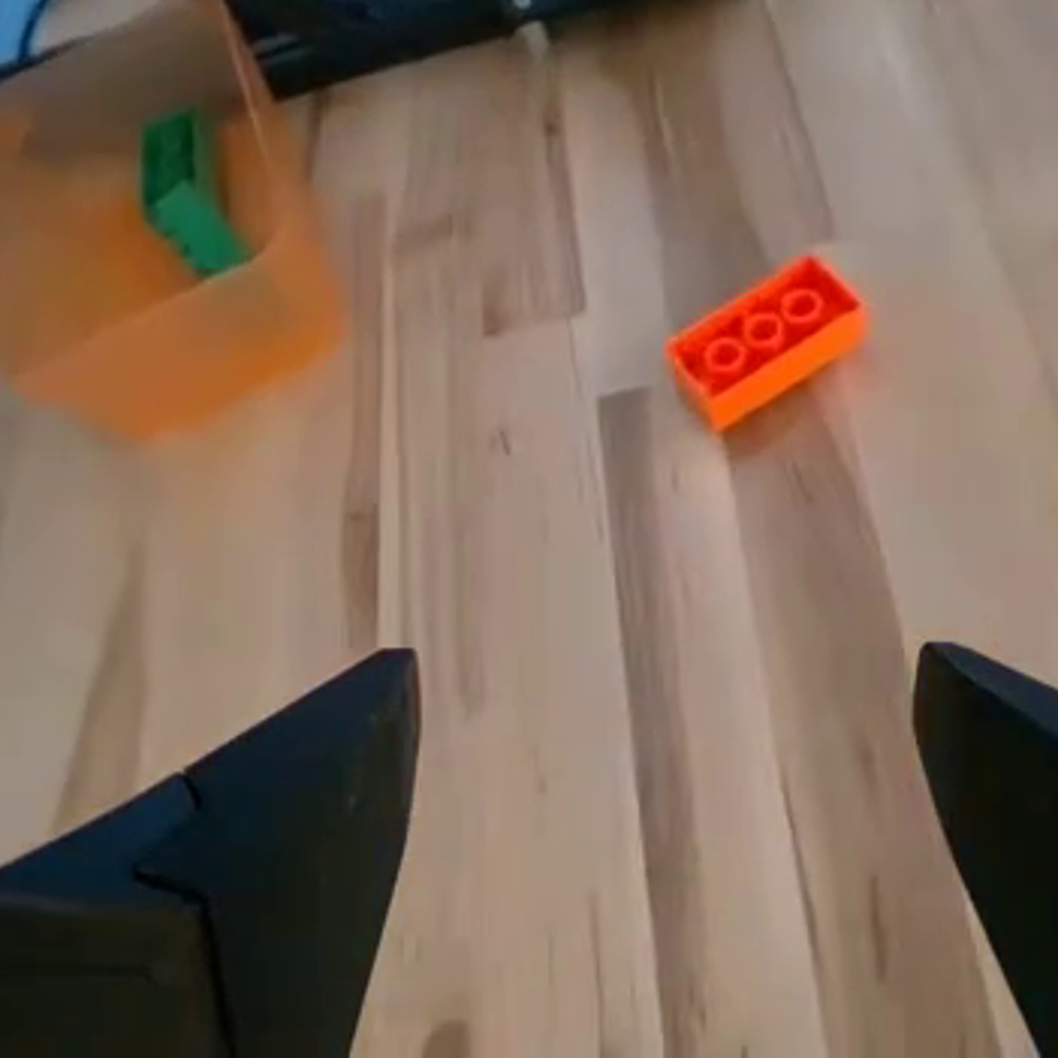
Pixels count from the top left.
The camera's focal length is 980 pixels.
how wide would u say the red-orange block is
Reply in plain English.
My estimate is 1.5 inches.

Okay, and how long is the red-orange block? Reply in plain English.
Best guess, 2.7 inches.

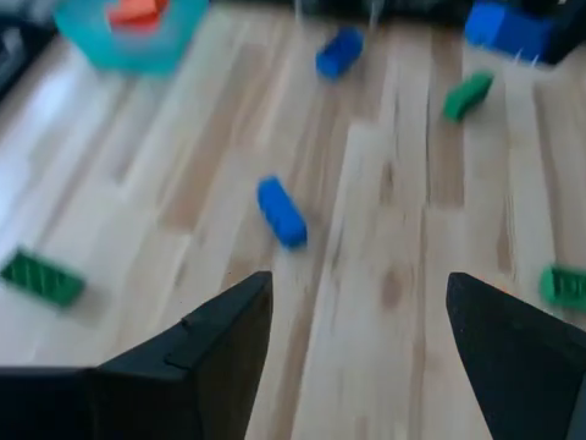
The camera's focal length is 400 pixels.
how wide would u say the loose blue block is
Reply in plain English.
My estimate is 1.3 inches.

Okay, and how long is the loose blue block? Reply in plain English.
Best guess, 2.9 inches.

